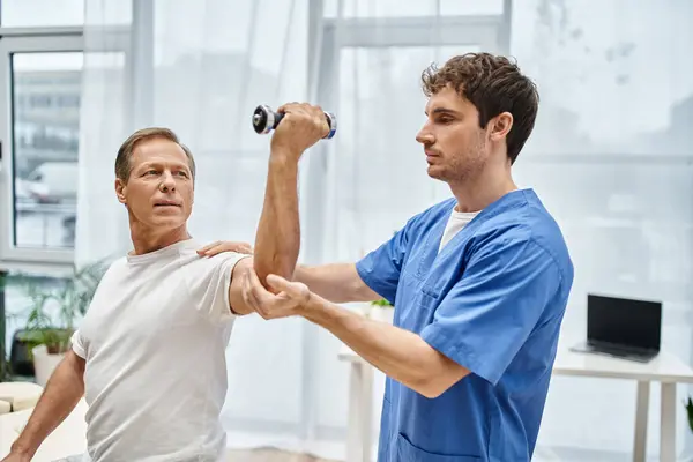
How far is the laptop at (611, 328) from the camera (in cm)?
250.0
